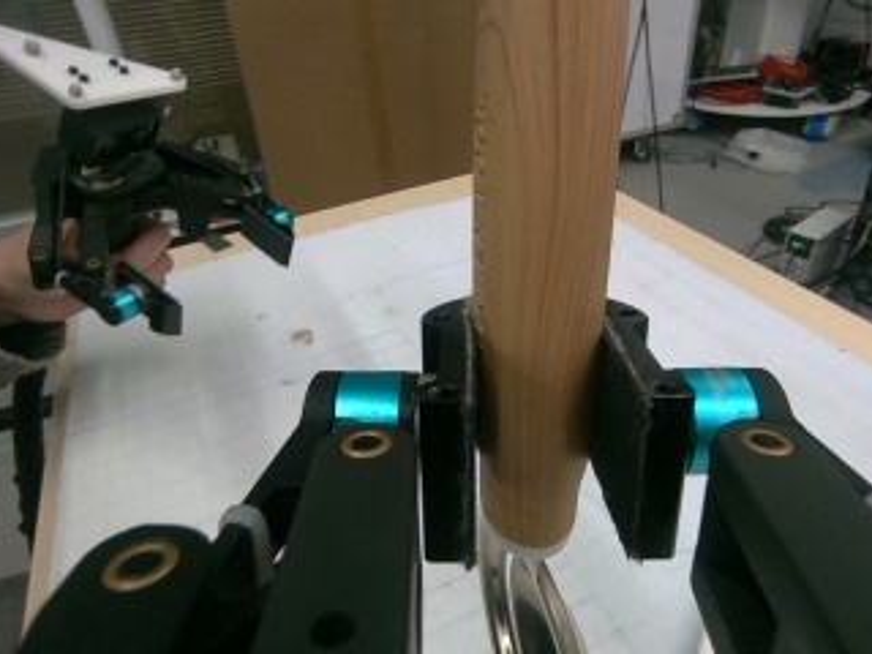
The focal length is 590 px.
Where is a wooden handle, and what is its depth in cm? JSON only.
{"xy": [551, 42], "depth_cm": 7.3}
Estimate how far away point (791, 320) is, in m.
0.45
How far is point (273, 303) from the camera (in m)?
0.52
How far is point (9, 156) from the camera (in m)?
2.18
